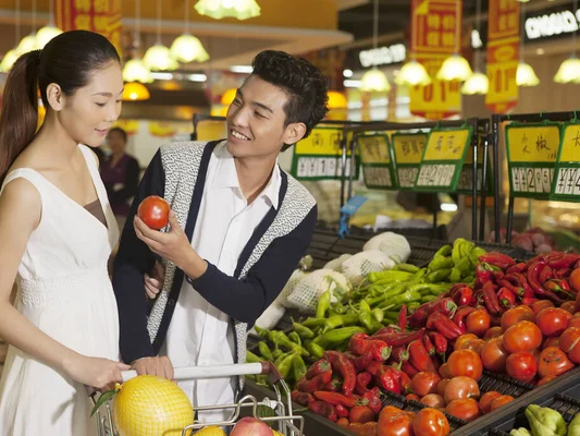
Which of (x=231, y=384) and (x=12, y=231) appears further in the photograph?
(x=231, y=384)

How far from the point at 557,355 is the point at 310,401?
0.83 meters

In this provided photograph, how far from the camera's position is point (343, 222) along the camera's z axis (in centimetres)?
491

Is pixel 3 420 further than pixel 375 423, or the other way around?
pixel 375 423

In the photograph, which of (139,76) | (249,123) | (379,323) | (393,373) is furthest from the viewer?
(139,76)

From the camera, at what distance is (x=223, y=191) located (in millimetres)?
2385

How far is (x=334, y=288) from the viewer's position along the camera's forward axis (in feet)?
13.3

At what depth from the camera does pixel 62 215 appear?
2071 mm

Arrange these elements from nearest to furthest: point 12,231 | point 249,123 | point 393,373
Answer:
point 12,231 → point 249,123 → point 393,373

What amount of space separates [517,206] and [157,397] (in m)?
10.5

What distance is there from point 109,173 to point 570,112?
721 cm

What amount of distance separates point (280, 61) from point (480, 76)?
9930 millimetres

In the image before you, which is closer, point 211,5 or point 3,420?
point 3,420

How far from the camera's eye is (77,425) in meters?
2.15

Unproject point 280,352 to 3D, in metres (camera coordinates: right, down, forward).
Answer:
(-0.04, 0.57, 3.53)

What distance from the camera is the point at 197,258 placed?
2085 mm

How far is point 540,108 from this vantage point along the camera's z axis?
608 inches

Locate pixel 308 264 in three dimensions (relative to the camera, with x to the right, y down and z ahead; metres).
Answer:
(0.10, 0.26, 4.58)

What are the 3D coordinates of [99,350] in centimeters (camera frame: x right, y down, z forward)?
(-51, 35, 221)

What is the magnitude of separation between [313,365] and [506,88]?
8.00 m

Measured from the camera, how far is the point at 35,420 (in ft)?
6.89

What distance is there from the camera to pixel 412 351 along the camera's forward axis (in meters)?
2.93

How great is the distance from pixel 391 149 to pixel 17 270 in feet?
10.9
